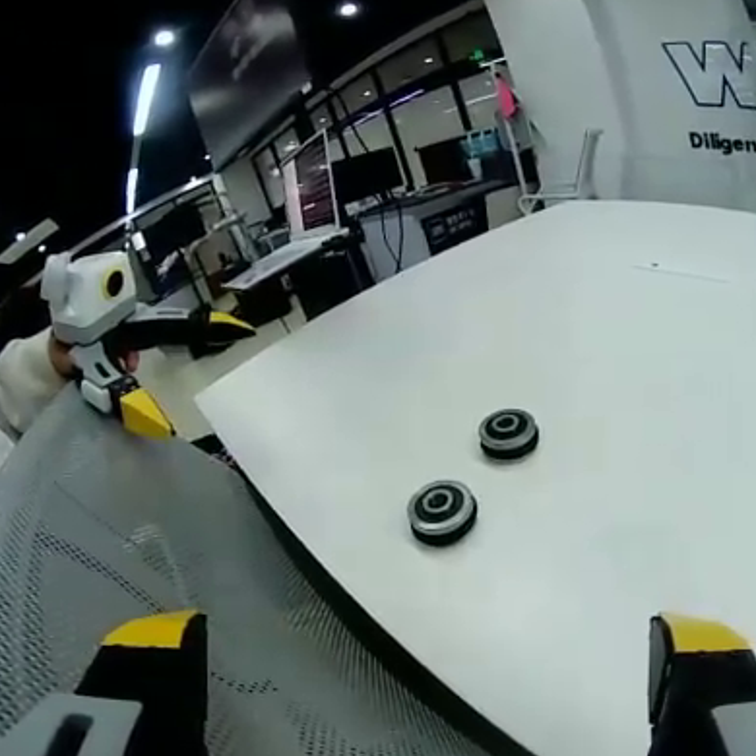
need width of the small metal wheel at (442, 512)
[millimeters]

42 mm

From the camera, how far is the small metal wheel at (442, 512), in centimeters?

24.5 cm

